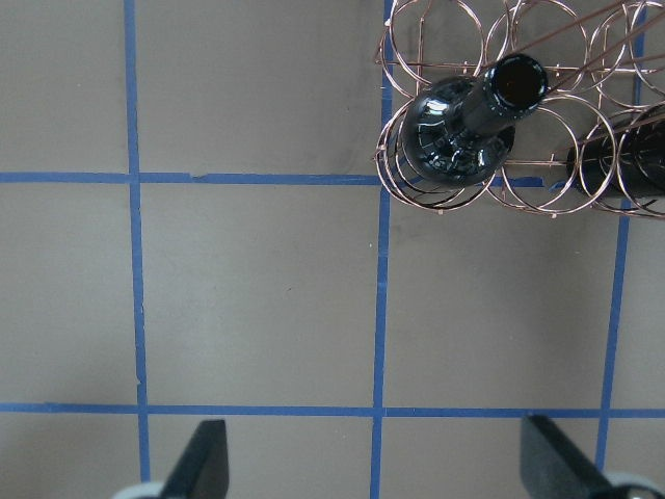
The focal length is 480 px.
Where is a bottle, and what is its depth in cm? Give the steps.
Location: (458, 127)
Edges: (429, 88), (513, 140)
Apparent size = √((513 - 429)² + (140 - 88)²) = 99 px
Actual size ≈ 6.2 cm
Depth = focal length · actual size / apparent size = 480 · 6.2 / 99 = 30.1 cm
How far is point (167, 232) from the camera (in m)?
0.473
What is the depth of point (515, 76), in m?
0.211
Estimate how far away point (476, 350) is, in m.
0.491
